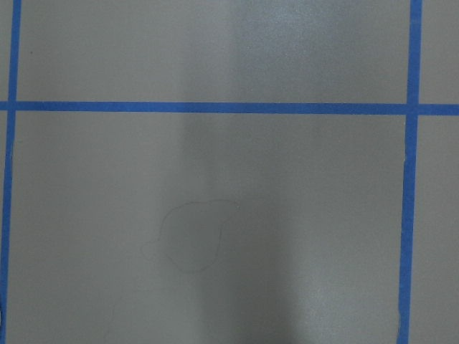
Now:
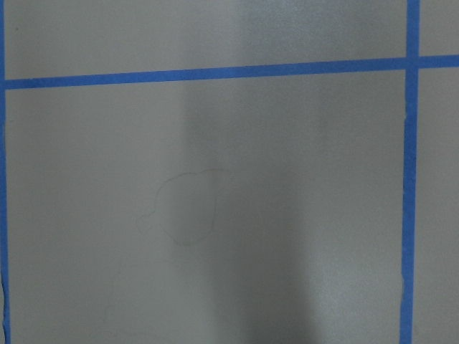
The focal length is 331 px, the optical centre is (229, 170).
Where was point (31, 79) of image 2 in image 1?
[42, 102]
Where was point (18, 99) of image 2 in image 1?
[28, 121]
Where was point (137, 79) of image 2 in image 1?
[148, 109]
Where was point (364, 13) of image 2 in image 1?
[369, 60]
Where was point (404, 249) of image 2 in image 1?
[400, 285]
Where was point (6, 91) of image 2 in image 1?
[17, 112]
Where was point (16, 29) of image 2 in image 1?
[31, 52]
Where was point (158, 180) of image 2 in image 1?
[164, 207]
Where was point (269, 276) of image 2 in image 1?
[269, 307]
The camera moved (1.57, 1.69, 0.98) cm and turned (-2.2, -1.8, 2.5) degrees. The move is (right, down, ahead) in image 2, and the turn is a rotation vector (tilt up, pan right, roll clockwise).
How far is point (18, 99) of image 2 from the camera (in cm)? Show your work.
Same point in image 1: (28, 121)
Lens distortion: small
Without the rotation = (28, 121) rotated by (2.2, 1.8, -2.5) degrees = (39, 117)
Disparity in x = 39 − 18 = 21 px
Pixels from centre = 39 − 229 = -190 px
Depth = (focal length × move right − pixels from centre × move ahead) / disparity = (331 × 1.57 − (-190) × 0.98) / 21 = (519.67 − (-186.2)) / 21 = 705.87 / 21 = 33.6 cm
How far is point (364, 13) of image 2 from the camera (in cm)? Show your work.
Same point in image 1: (369, 60)
Lens distortion: small
Without the rotation = (369, 60) rotated by (2.2, 1.8, -2.5) degrees = (378, 38)
Disparity in y = 38 − 13 = 25 px
Pixels from centre = 38 − 170 = -132 px
Depth = (focal length × move down − pixels from centre × move ahead) / disparity = (331 × 1.69 − (-132) × 0.98) / 25 = (559.39 − (-129.36)) / 25 = 688.75 / 25 = 27.6 cm
